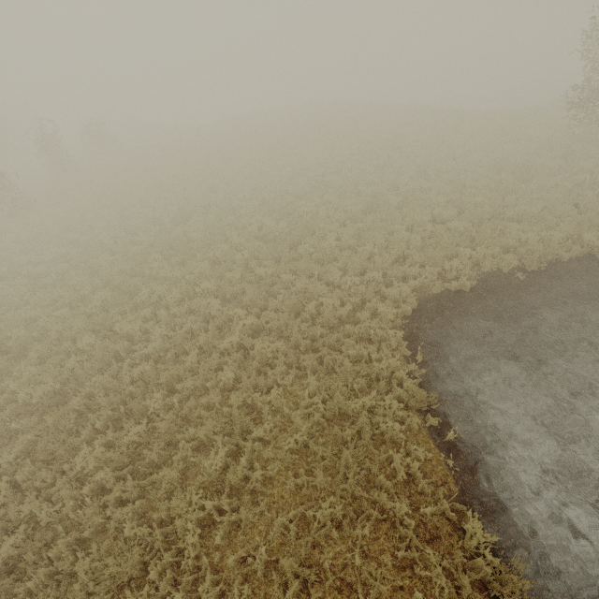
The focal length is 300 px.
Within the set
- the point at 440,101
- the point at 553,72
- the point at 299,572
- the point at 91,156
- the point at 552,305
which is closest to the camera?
the point at 299,572

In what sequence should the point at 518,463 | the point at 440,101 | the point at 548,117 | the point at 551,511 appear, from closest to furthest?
the point at 551,511, the point at 518,463, the point at 548,117, the point at 440,101

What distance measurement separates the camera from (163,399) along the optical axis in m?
7.14

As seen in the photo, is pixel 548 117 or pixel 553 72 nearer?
pixel 548 117

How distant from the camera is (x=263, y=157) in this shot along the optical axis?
2097 centimetres

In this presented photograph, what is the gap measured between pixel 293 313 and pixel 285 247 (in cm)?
428

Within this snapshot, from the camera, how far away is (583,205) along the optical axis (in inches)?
444

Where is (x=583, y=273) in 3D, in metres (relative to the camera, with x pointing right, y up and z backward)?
(8.65, 0.78, -9.12)

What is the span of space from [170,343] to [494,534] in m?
8.23

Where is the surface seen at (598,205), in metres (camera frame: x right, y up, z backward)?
(11.26, 3.54, -11.27)

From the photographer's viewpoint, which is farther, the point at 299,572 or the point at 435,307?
the point at 435,307

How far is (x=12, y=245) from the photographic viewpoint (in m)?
14.4

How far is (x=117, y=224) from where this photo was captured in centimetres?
1530

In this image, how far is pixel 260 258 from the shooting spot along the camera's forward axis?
11.1 metres

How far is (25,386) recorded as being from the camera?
7562mm

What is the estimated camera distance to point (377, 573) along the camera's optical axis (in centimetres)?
445

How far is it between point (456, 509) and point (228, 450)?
427 centimetres

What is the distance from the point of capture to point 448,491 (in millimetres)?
5266

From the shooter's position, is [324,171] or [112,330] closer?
[112,330]
